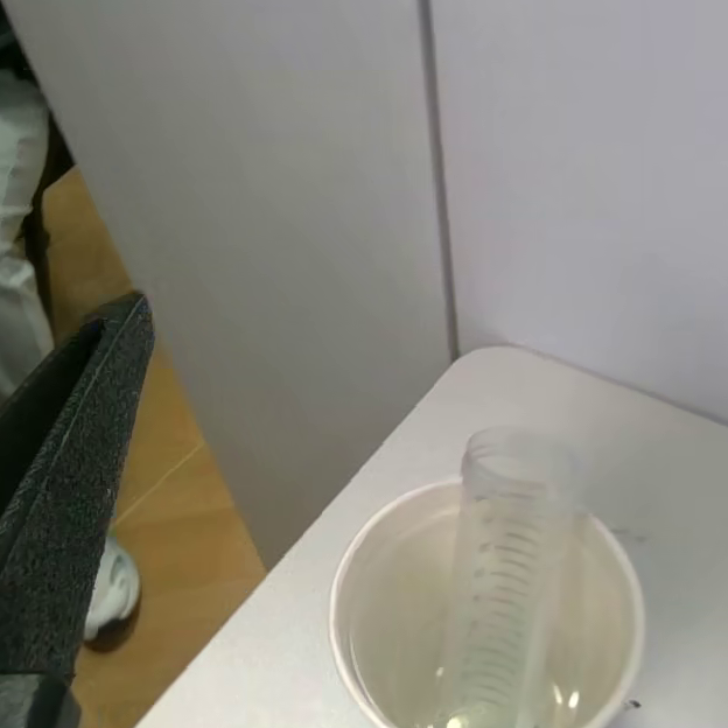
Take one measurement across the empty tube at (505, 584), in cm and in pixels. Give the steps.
Physical size ≈ 2.9 cm
Edges: (455, 579), (557, 590)
Size in the image = √((557 − 455)² + (590 − 579)²) = 103 px
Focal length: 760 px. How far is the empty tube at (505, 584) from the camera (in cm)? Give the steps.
Distance from the camera = focal length × physical size / size in the image = 760 × 2.9 / 103 = 21.4 cm
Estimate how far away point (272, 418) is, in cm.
79.0
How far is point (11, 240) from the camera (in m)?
1.087
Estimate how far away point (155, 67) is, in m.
0.512
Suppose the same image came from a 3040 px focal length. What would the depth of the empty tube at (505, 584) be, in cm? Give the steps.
Distance from the camera = focal length × physical size / size in the image = 3040 × 2.9 / 103 = 85.6 cm
